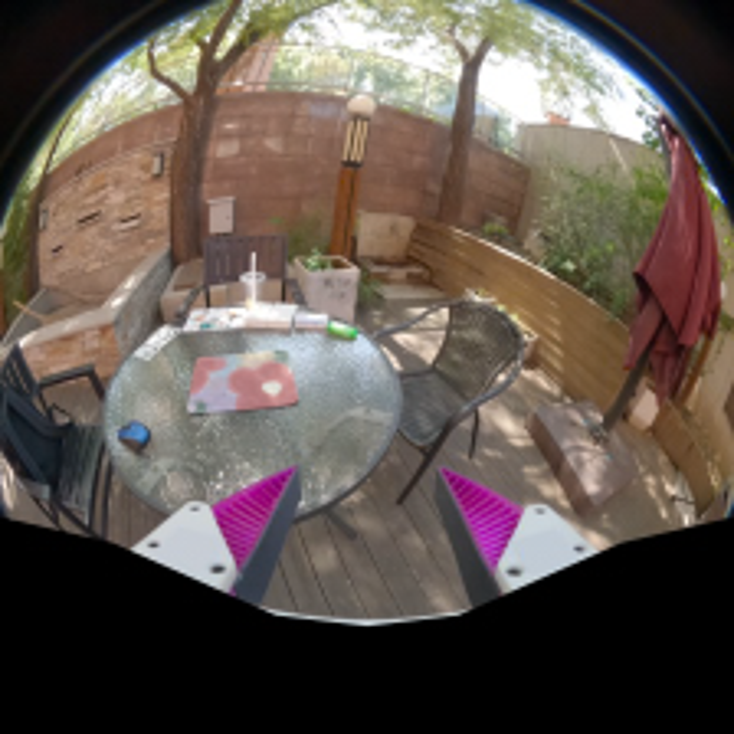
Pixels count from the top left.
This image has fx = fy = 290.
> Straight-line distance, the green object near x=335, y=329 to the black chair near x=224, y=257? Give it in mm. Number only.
961
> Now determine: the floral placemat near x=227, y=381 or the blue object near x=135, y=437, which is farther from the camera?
floral placemat
